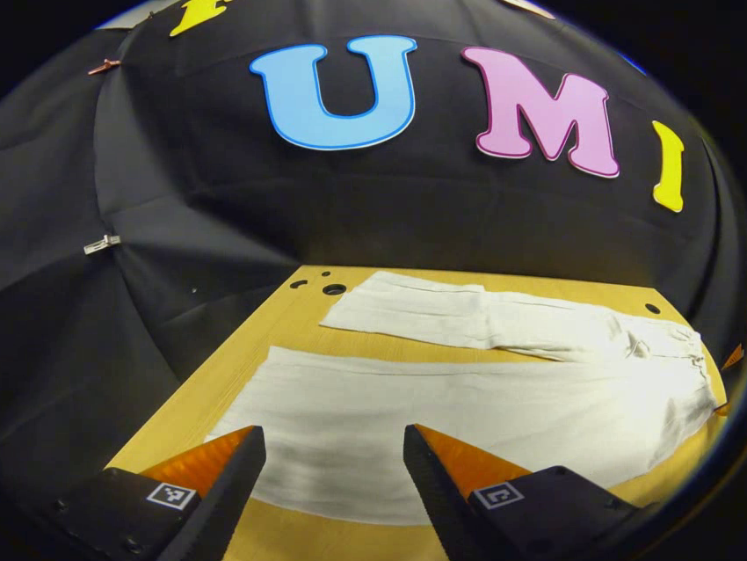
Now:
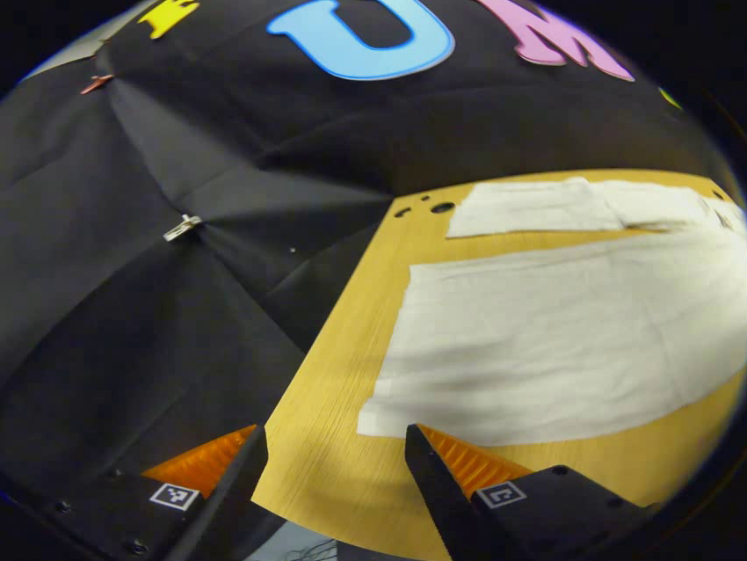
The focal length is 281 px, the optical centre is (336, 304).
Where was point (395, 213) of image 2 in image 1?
[292, 282]
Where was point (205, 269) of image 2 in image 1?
[109, 288]
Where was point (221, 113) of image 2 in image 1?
[175, 141]
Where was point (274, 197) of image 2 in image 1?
[190, 237]
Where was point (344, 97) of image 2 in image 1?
[283, 158]
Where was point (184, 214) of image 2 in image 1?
[107, 231]
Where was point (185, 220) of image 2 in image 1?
[106, 238]
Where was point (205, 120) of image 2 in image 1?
[160, 143]
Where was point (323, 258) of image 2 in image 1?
[217, 305]
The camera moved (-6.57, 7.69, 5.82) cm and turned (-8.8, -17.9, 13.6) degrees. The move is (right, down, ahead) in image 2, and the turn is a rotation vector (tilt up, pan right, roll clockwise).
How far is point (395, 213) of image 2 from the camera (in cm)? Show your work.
Match in image 1: (292, 282)
Lens distortion: too large to triangulate
Depth ≈ 66.1 cm
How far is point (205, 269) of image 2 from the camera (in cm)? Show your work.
Match in image 1: (109, 288)
Lens distortion: too large to triangulate
Depth ≈ 70.5 cm
